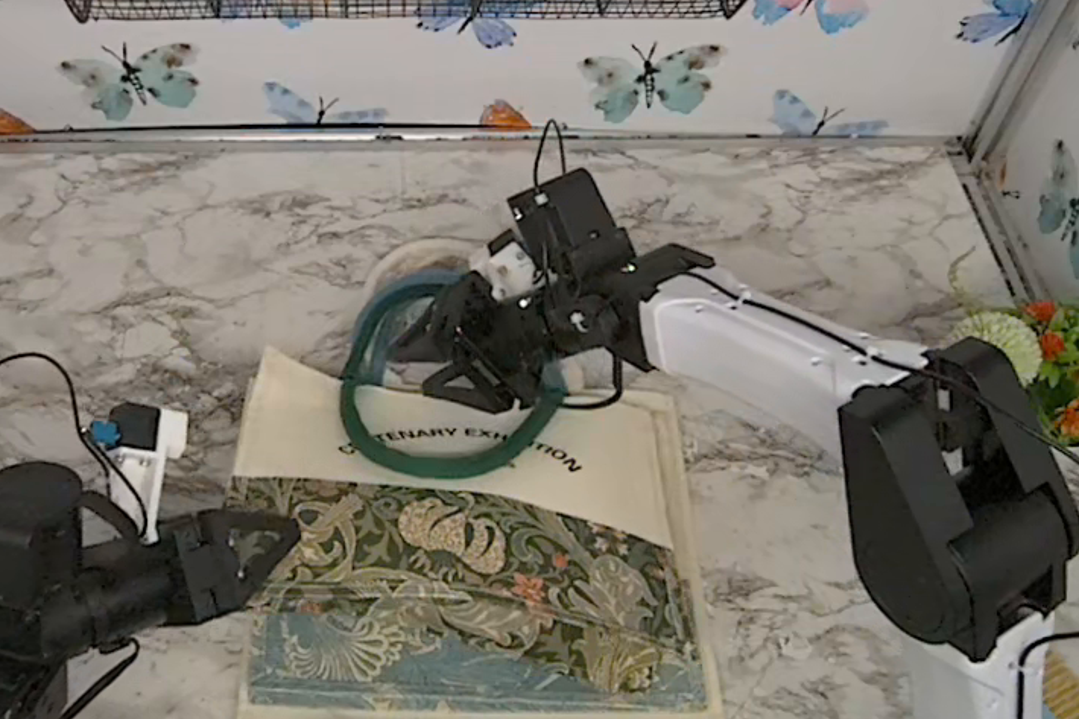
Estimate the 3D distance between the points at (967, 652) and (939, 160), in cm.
79.9
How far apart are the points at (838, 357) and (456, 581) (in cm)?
30.2
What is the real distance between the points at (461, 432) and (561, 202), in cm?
23.1
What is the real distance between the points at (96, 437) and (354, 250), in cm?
44.7
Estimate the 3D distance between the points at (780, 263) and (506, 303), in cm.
41.1
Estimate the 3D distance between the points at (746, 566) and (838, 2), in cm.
57.4
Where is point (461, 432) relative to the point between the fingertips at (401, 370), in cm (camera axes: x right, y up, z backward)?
4.8, -4.9, 1.4
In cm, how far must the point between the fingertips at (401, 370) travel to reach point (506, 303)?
12.4
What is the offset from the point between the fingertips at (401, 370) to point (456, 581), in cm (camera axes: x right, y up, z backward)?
3.4, -12.5, 17.0
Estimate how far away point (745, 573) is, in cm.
93.5
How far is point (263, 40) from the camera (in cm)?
118.6
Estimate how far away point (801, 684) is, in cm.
87.6
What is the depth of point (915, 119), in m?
1.255
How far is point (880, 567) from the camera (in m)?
0.567
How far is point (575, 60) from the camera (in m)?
1.213
